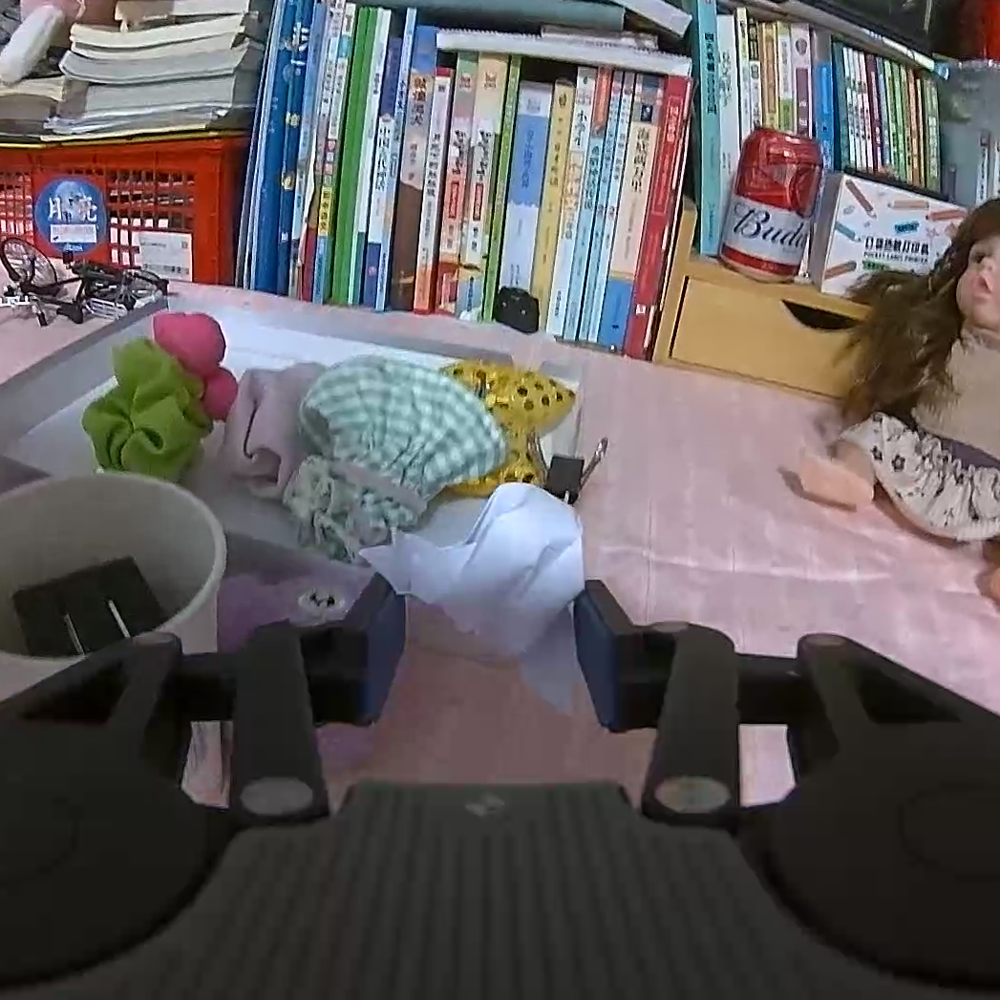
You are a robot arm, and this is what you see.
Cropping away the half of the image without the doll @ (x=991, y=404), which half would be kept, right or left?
right
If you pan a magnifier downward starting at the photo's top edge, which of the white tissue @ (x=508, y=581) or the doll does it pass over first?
the doll
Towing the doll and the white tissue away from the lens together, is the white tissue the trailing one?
yes
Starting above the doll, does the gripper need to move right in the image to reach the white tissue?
no
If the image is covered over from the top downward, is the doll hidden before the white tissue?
yes
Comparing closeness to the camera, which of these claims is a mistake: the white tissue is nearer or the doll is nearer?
the doll is nearer
